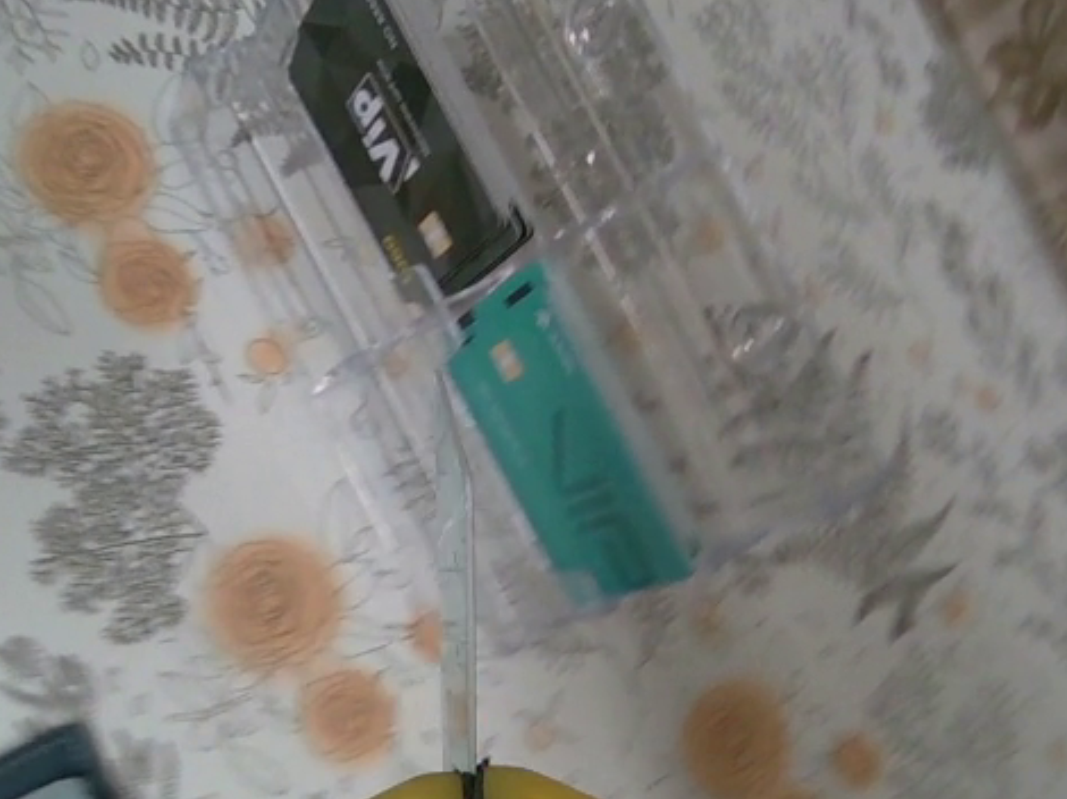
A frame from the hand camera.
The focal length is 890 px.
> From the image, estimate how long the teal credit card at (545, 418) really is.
Roughly 0.091 meters.
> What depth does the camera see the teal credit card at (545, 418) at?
Roughly 0.248 meters.
